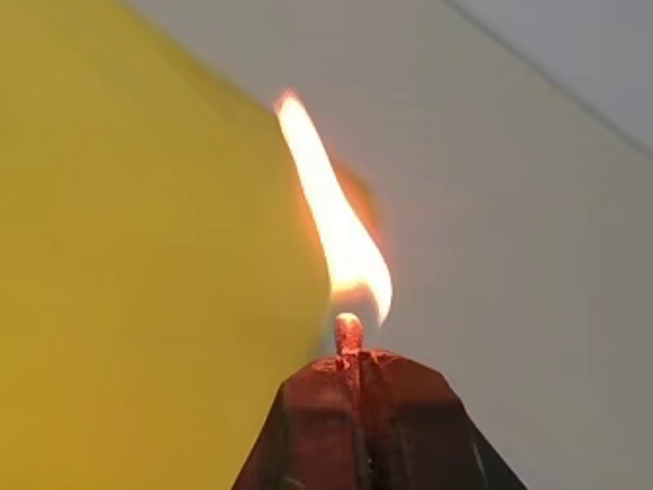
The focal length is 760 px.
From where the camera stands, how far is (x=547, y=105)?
0.62m

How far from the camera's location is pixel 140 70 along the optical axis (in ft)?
1.20

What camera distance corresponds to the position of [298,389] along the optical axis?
8.0 cm

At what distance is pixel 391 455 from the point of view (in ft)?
0.23

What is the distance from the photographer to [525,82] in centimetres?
61.9

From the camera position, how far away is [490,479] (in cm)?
7.0

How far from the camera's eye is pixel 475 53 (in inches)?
23.74

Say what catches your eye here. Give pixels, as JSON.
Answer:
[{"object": "match", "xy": [348, 335]}]
